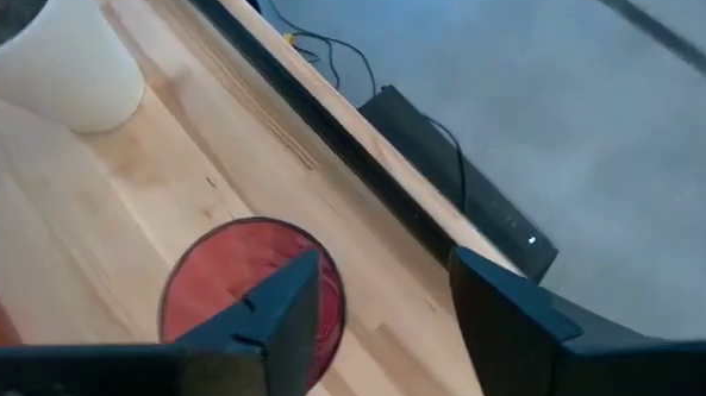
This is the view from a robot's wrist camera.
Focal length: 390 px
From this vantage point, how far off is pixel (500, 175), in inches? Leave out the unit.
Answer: 49.0
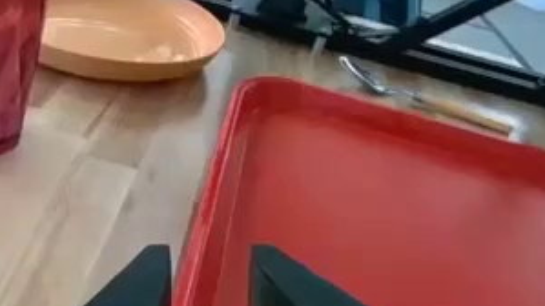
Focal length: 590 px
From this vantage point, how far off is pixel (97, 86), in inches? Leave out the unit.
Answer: 19.7
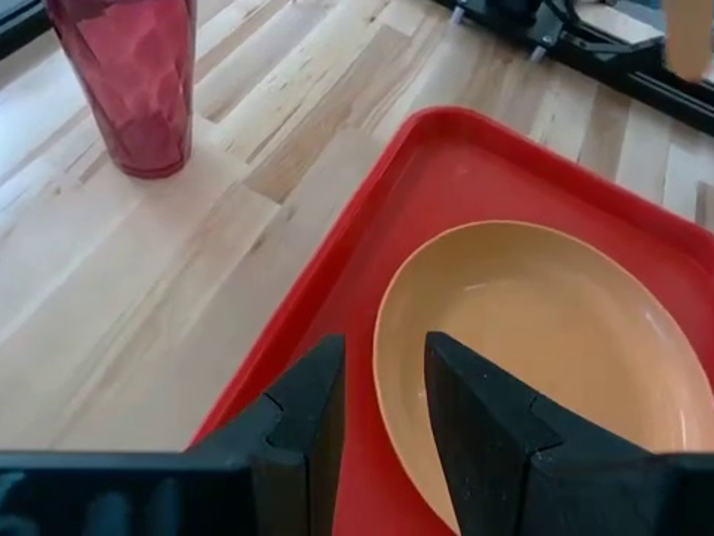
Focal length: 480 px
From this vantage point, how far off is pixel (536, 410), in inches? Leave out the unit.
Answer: 2.7
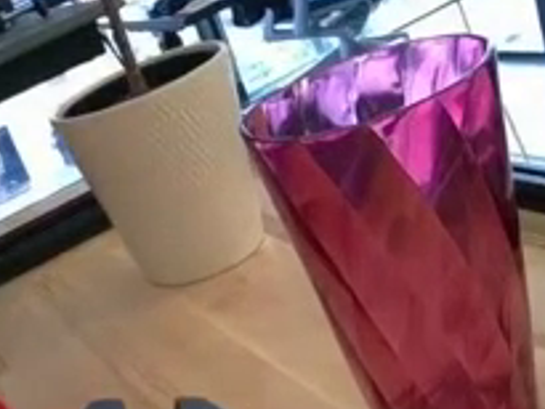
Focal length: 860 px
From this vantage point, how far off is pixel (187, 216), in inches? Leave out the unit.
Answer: 23.2
